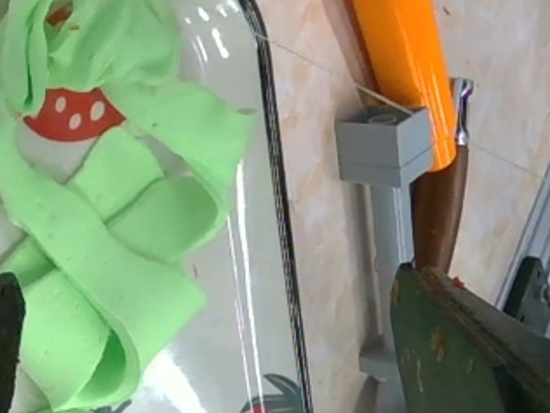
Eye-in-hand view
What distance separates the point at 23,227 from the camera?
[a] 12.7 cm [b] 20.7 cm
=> b
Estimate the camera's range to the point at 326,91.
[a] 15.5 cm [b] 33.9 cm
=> b
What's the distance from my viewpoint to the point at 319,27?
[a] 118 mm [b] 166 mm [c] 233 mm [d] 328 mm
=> d
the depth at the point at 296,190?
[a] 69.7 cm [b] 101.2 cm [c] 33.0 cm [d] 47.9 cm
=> c
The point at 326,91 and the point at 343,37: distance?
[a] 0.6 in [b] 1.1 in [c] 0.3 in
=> b
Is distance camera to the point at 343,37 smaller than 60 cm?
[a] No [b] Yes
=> b
